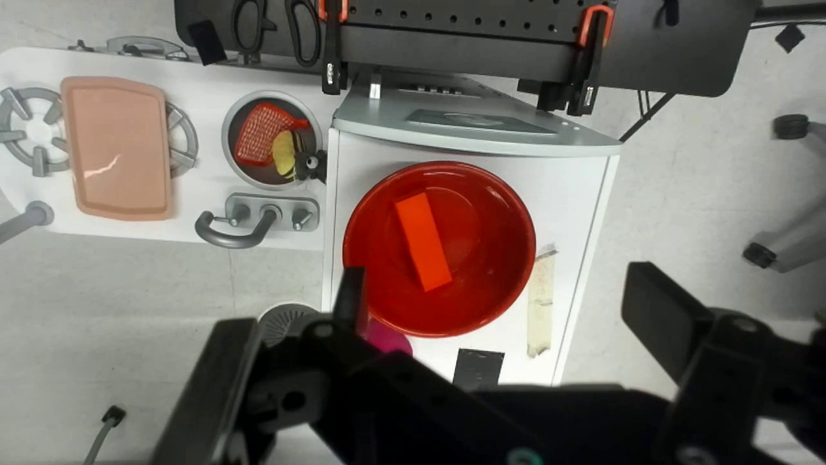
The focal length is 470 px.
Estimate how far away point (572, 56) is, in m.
0.51
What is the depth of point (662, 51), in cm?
51.1
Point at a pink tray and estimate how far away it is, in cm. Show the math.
Position in the image: (119, 148)
Edges: (111, 77), (126, 220)
Apparent size = √((126 − 111)² + (220 − 77)²) = 144 px
Physical size ≈ 22.3 cm
Distance = focal length × physical size / apparent size = 470 × 22.3 / 144 = 72.8 cm
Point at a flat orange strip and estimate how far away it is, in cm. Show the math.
Position in the image: (423, 242)
Edges: (410, 197), (437, 287)
Apparent size = √((437 − 410)² + (287 − 197)²) = 94 px
Physical size ≈ 8.8 cm
Distance = focal length × physical size / apparent size = 470 × 8.8 / 94 = 44.0 cm
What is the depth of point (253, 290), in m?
1.38
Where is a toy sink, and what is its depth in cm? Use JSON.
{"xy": [242, 167], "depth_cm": 78.5}
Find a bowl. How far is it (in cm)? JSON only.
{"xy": [486, 259], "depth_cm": 42.9}
